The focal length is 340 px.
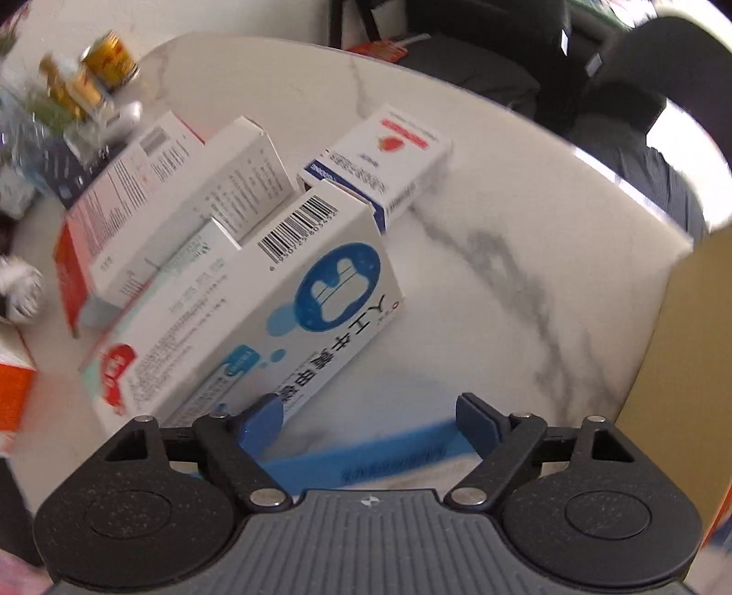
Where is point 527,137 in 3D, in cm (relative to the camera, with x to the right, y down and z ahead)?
(12.9, -14.8, 23.1)

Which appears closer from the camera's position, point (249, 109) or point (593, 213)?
point (593, 213)

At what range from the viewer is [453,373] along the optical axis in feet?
0.641

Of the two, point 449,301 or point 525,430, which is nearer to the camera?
point 525,430

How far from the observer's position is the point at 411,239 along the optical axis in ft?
0.715

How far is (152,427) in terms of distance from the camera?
0.075 meters

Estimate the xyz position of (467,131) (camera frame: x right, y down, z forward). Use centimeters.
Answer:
(7.9, -14.8, 23.7)

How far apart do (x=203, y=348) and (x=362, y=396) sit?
0.099 meters

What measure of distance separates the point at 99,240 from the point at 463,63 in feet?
2.772

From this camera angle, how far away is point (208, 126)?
0.267m

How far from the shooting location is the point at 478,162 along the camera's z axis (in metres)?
0.229

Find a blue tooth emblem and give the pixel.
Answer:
[293,316]

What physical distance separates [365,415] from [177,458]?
126 millimetres

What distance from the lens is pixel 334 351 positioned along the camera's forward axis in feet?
0.567

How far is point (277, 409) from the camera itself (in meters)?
0.121

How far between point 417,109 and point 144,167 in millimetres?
224

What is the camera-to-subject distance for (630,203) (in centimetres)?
21.0

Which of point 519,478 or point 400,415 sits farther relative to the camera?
point 400,415
